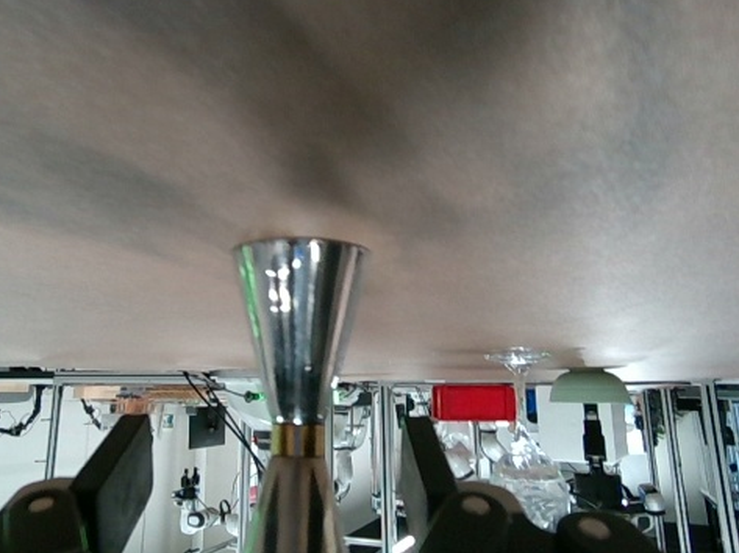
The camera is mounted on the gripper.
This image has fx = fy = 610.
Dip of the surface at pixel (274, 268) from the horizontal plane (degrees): 73°
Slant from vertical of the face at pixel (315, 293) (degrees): 19°
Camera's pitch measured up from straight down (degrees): 79°
